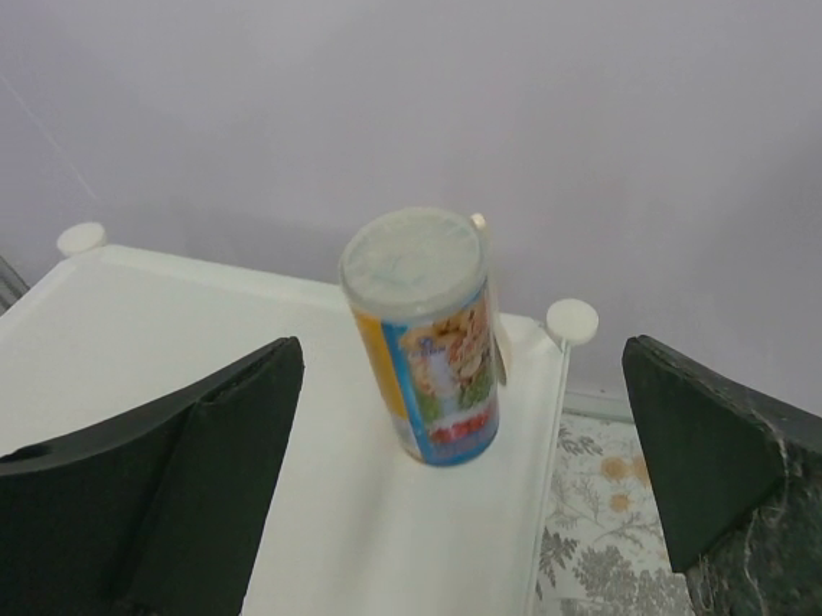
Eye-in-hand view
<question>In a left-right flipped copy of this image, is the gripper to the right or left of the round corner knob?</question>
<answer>right</answer>
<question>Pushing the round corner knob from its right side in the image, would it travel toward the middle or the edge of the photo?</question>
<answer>the middle</answer>
